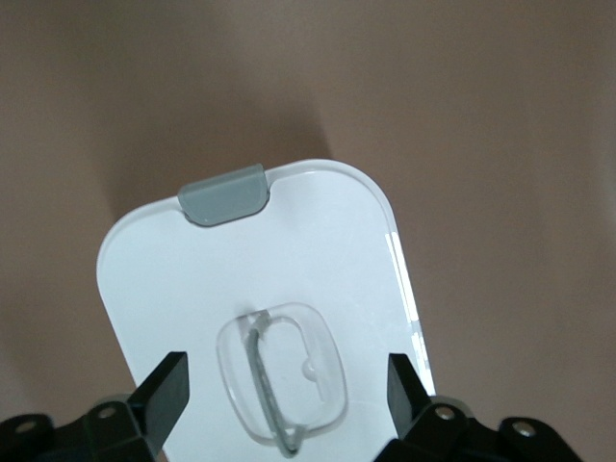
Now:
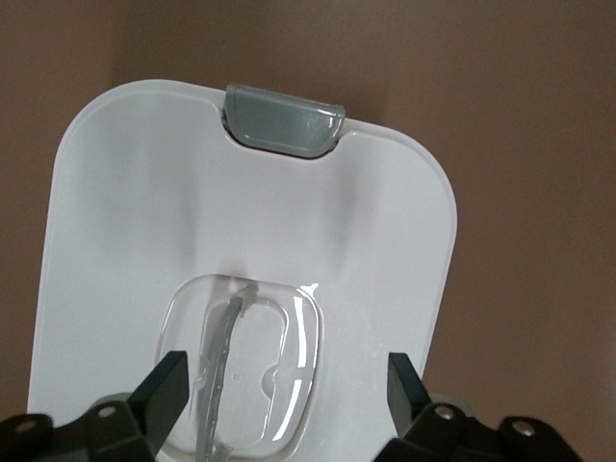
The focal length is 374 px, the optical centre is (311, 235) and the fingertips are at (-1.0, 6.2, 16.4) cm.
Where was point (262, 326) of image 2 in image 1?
[284, 337]
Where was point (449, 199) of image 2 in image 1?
[374, 193]
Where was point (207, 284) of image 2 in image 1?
[234, 325]
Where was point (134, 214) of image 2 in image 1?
[163, 304]
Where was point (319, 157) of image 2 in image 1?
[262, 209]
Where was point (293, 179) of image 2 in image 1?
[252, 232]
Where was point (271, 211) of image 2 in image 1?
[250, 259]
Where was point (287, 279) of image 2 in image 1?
[285, 299]
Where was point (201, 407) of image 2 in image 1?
[263, 408]
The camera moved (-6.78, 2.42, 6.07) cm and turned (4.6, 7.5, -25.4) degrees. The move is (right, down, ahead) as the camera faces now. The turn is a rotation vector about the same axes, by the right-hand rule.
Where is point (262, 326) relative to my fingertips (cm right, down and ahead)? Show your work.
In image 1: (284, 337)
Lens distortion: small
With the camera's turn undone = (284, 337) rotated by (-4.6, -7.5, 25.4) degrees = (184, 338)
Parallax in x = 184 - 262 = -78 px
Pixels from centre = 184 - 311 = -127 px
Depth = (focal length * move right - pixels from centre * move ahead) / parallax = (374 * (-6.78) - (-127) * 6.07) / (-78) = (-2535.72 - (-770.89)) / (-78) = -1764.83 / (-78) = 22.6 cm
Right of the camera = (x - centre x) * depth / focal length = (262 - 311) * 22.6 / 374 = -3.0 cm
Down from the camera = (y - centre y) * depth / focal length = (326 - 235) * 22.6 / 374 = 5.5 cm
From the fingertips = (right, down, depth) - fingertips = (-3.0, 5.5, 22.6) - (-1.0, 6.2, 16.4) = (-2.0, -0.7, 6.2) cm
Between the fingers? no
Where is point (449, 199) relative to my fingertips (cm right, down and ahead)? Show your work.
In image 1: (374, 193)
Lens distortion: small
With the camera's turn undone = (374, 193) rotated by (-4.6, -7.5, 25.4) degrees = (331, 243)
Parallax in x = 331 - 449 = -118 px
Pixels from centre = 331 - 311 = 20 px
Depth = (focal length * move right - pixels from centre * move ahead) / parallax = (374 * (-6.78) - 20 * 6.07) / (-118) = (-2535.72 - 121.4) / (-118) = -2657.12 / (-118) = 22.5 cm
Right of the camera = (x - centre x) * depth / focal length = (449 - 311) * 22.5 / 374 = 8.3 cm
Down from the camera = (y - centre y) * depth / focal length = (199 - 235) * 22.5 / 374 = -2.2 cm
From the fingertips = (right, down, depth) - fingertips = (8.3, -2.2, 22.5) - (-1.0, 6.2, 16.4) = (9.3, -8.4, 6.1) cm
Between the fingers? no
